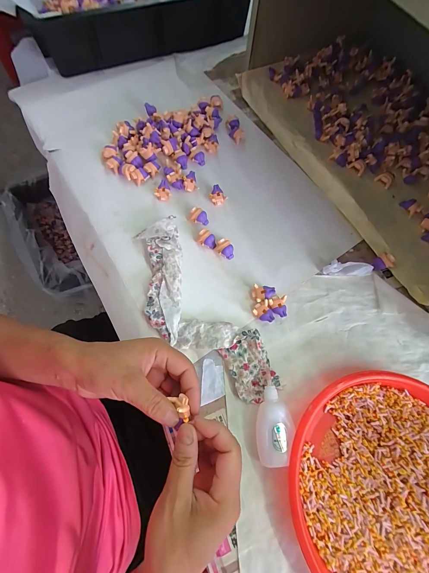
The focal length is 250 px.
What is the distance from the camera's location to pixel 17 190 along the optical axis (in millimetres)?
1074

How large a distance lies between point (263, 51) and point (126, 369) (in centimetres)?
62.8

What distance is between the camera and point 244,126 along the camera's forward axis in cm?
46.1

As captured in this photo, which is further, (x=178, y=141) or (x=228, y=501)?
(x=178, y=141)

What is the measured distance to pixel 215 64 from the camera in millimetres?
507

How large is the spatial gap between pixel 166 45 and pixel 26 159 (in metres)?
1.268

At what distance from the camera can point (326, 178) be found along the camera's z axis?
436mm

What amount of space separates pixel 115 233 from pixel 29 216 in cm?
92.9

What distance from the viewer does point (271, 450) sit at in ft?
0.911

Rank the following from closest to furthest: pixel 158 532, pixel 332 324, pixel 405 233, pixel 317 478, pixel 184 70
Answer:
pixel 158 532 → pixel 317 478 → pixel 332 324 → pixel 405 233 → pixel 184 70

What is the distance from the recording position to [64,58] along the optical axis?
1.558ft

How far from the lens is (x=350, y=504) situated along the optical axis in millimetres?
267

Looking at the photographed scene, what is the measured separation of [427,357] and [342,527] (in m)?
0.236

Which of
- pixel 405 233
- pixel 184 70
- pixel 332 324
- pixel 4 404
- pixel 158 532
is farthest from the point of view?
pixel 184 70

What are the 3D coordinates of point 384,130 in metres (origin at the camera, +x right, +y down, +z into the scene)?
(0.319, -0.293, 0.475)

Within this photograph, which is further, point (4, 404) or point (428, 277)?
point (428, 277)

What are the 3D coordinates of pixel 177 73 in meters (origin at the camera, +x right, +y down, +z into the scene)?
(-0.074, -0.424, 0.503)

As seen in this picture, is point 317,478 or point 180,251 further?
point 180,251

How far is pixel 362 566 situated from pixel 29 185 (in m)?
1.437

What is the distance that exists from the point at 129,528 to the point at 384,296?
0.467 meters

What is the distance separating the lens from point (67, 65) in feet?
1.590

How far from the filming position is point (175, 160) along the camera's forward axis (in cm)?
43.6

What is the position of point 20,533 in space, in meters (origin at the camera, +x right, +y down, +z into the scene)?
(-0.150, 0.190, 0.195)
